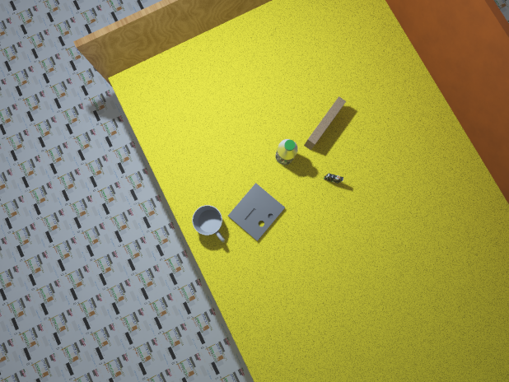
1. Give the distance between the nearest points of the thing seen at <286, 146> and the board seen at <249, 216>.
4 inches
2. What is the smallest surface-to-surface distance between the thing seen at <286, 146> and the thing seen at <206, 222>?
10 inches
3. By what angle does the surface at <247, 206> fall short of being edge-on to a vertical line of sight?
89°
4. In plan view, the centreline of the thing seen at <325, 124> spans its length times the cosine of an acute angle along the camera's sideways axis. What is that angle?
54°
